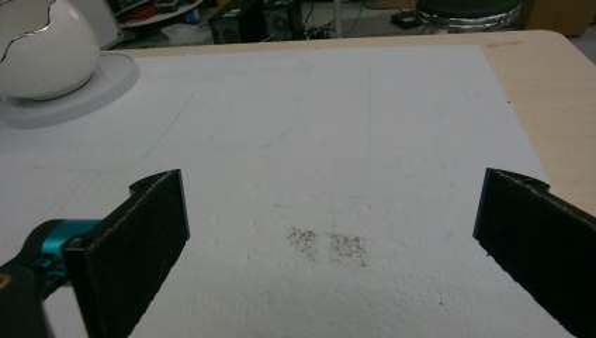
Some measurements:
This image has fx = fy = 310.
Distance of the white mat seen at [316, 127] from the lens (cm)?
28.3 cm
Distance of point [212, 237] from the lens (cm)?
20.8 cm
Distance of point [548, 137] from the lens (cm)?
25.6 cm
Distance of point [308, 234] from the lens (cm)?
20.0 cm
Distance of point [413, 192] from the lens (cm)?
21.6 cm
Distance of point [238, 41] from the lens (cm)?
154.7 cm
